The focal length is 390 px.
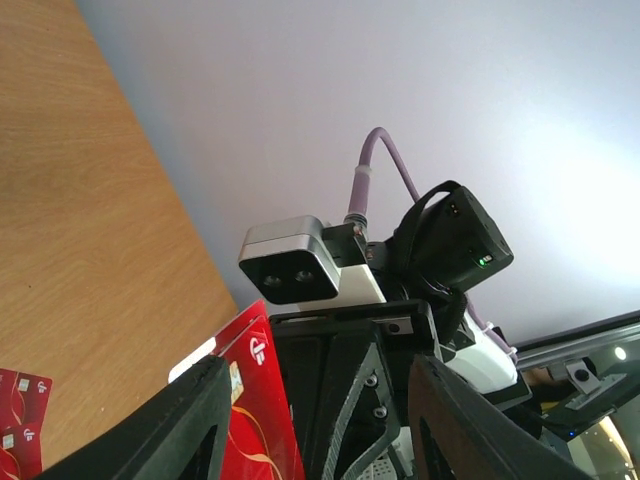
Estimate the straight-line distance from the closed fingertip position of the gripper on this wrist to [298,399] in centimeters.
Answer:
10.0

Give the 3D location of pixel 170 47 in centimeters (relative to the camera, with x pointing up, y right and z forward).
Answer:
(34.6, -26.7, 70.8)

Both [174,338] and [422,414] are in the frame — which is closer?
[422,414]

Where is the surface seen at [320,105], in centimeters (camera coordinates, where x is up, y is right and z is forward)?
(23.7, 0.7, 70.3)

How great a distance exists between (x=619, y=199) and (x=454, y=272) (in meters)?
0.612

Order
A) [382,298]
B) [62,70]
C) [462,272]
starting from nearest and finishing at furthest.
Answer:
[382,298]
[462,272]
[62,70]

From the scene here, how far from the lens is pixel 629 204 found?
0.680m

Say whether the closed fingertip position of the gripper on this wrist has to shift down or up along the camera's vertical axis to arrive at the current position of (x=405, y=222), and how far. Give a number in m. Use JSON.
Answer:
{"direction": "up", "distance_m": 0.044}

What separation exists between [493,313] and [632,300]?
250 millimetres

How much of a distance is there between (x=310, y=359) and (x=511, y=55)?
651 millimetres

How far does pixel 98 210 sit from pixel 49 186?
73 millimetres

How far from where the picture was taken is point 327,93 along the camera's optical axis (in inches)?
27.38

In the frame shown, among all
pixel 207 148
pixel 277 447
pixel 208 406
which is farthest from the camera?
pixel 207 148

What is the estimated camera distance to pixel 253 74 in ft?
2.305

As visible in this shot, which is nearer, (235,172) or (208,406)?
(208,406)

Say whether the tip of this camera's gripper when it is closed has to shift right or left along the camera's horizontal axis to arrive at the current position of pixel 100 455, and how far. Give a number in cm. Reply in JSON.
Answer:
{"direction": "left", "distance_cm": 3.1}

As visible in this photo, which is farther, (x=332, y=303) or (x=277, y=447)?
(x=332, y=303)

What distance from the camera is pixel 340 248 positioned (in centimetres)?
19.2

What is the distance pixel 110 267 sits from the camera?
527 mm

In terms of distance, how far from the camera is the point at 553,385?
2.616 feet

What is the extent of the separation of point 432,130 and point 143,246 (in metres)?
0.522

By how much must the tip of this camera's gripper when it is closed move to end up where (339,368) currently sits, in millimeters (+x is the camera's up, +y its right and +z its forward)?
(-30, 10, 94)

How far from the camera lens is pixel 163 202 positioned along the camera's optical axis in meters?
0.696

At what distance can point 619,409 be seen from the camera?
667 mm

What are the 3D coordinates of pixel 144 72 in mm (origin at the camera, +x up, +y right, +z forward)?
(308, -322, 727)

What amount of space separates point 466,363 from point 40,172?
1.808ft

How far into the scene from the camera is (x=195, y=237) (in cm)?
75.4
